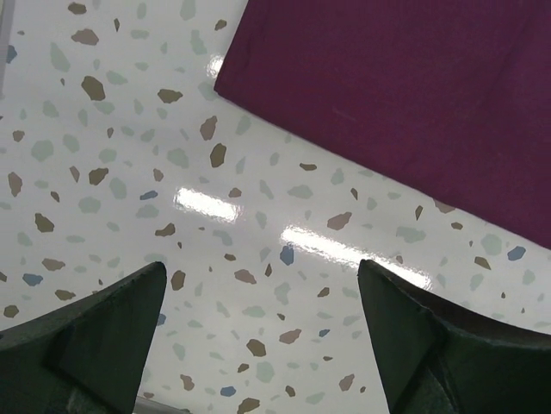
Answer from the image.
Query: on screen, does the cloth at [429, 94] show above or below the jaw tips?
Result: above
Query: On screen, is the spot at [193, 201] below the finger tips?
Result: no
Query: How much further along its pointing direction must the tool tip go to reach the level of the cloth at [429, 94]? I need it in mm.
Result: 158mm
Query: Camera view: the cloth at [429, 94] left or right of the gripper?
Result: right
